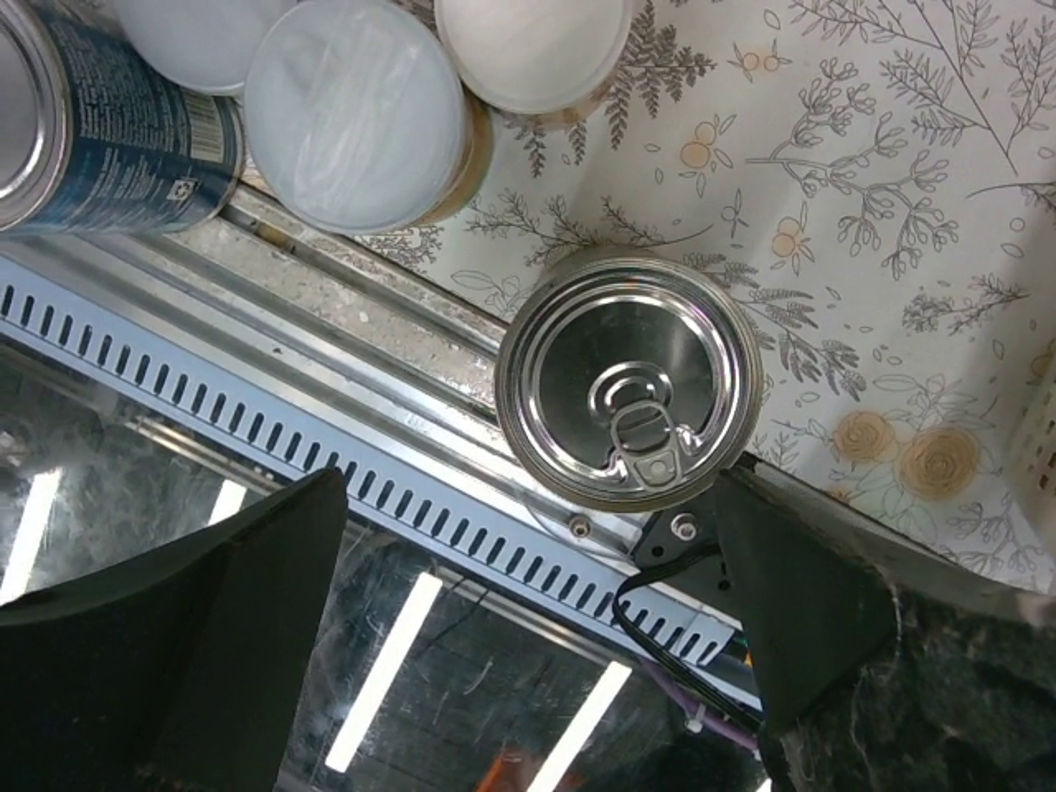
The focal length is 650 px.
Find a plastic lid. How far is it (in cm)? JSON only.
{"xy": [357, 122], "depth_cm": 21.3}
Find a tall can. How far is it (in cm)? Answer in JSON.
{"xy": [108, 147], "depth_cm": 21.6}
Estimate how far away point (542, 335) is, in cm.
20.6
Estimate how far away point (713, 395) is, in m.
0.21
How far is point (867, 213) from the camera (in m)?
0.29
